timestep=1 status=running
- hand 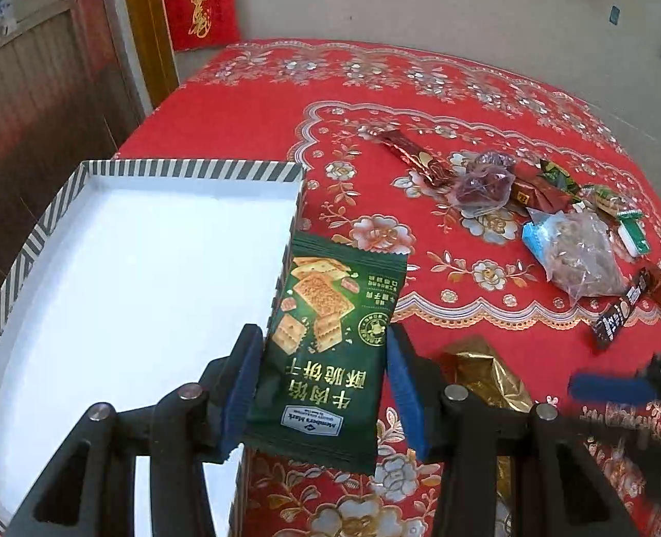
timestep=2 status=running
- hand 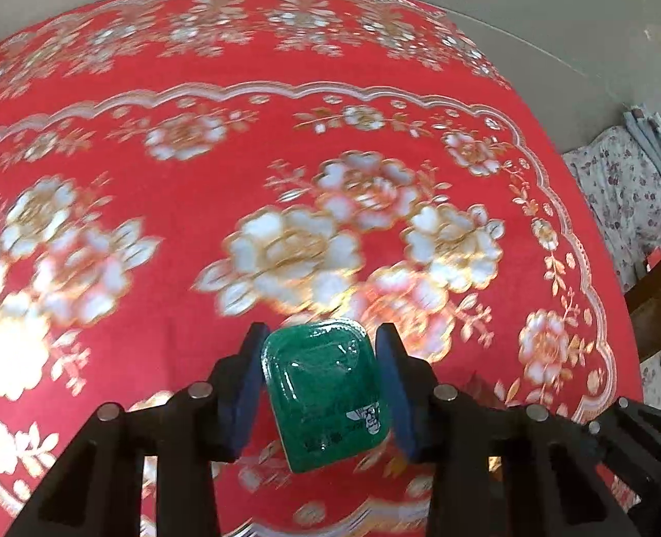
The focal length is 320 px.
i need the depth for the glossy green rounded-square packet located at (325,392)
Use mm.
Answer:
103
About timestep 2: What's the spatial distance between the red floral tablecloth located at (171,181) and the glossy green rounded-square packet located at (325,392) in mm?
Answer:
131
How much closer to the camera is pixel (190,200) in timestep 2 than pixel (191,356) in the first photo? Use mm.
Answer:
25
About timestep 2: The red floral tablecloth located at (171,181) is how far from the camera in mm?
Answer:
150
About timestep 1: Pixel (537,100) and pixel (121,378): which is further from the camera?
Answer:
pixel (537,100)
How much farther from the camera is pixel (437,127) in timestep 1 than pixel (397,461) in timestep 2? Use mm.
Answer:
212
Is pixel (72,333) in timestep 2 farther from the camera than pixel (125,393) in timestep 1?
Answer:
no
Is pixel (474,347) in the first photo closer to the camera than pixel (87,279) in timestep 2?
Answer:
no
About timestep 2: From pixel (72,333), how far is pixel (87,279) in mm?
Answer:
28
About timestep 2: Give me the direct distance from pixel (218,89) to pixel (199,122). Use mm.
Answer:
38
